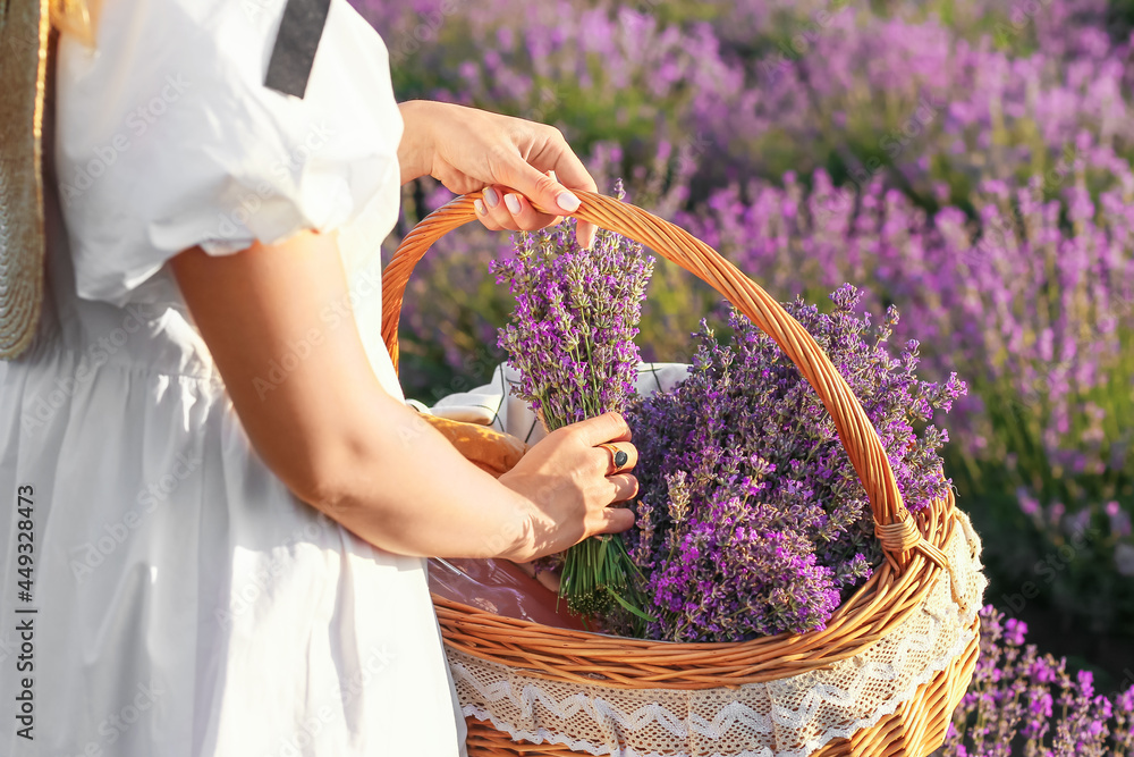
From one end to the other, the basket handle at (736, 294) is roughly 0.430 metres.
